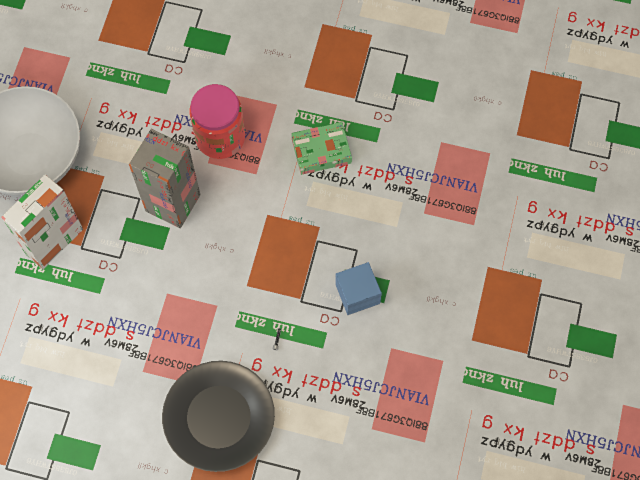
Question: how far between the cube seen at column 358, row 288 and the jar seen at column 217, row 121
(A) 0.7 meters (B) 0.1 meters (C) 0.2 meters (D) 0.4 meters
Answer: D

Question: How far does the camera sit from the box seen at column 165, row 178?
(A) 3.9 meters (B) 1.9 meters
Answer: B

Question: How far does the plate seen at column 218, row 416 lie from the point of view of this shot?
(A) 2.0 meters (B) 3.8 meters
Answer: A

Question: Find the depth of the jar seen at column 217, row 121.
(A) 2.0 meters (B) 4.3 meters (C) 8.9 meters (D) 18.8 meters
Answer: A

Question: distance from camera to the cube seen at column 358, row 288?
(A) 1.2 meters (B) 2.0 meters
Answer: B

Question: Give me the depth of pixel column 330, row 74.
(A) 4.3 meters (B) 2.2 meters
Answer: B

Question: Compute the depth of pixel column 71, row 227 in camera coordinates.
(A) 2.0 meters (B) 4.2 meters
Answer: A

